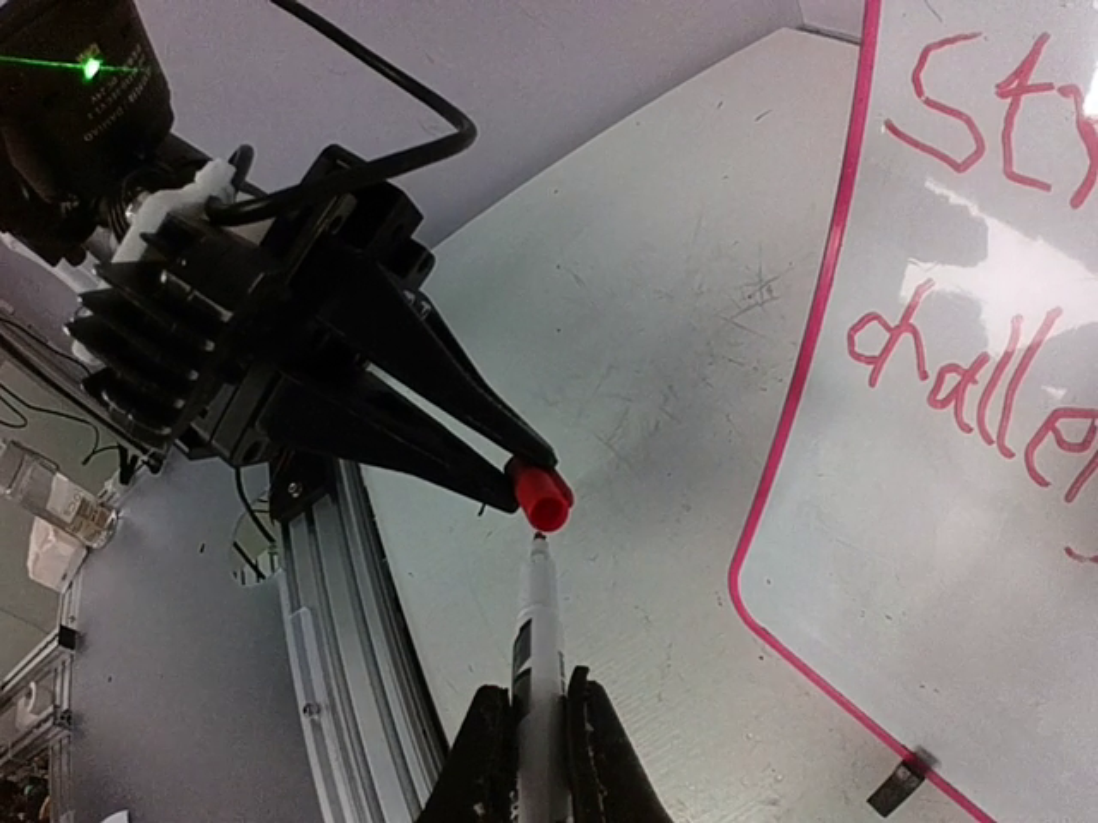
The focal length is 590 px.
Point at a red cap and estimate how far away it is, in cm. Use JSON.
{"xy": [542, 492], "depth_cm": 15.6}
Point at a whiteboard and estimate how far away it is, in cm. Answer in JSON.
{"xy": [917, 561], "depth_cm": 18.2}
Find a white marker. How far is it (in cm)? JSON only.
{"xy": [539, 659], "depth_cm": 10.0}
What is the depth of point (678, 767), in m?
0.259
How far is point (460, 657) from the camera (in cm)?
35.2
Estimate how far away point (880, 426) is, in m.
0.184
